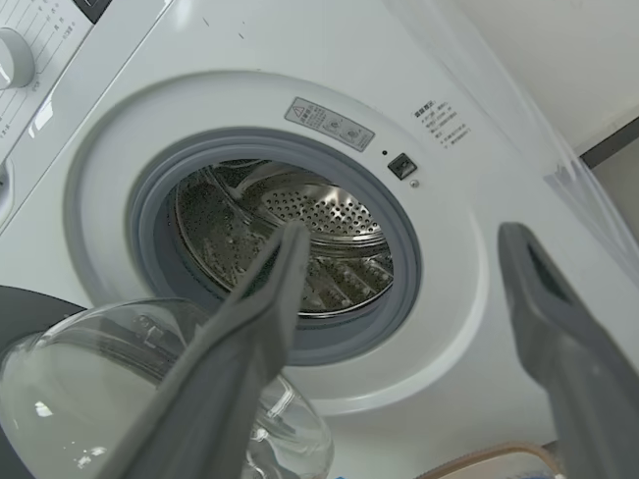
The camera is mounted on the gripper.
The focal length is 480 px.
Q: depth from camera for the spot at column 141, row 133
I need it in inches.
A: 20.1 in.
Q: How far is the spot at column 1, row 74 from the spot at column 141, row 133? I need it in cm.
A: 12.9 cm.
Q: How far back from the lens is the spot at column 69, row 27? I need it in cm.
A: 45.4 cm.
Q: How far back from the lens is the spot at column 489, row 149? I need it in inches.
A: 16.5 in.
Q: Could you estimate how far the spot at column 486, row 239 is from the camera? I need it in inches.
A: 18.5 in.
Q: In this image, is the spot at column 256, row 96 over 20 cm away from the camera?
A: Yes.
